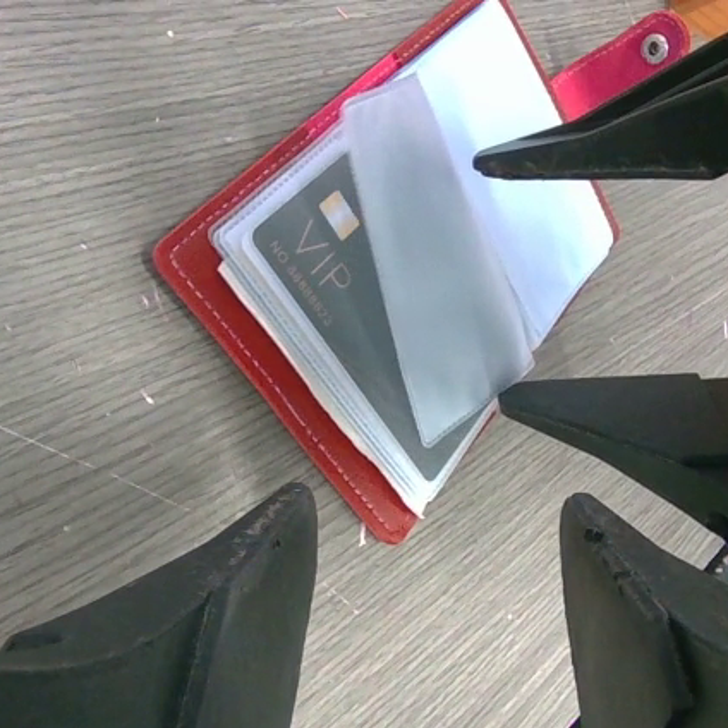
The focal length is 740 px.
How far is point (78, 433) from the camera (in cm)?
15.9
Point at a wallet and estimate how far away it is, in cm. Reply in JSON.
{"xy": [380, 325], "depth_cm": 20.3}
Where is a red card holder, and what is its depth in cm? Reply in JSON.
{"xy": [188, 258], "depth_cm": 17.1}
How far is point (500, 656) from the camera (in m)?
0.252
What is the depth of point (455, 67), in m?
0.224
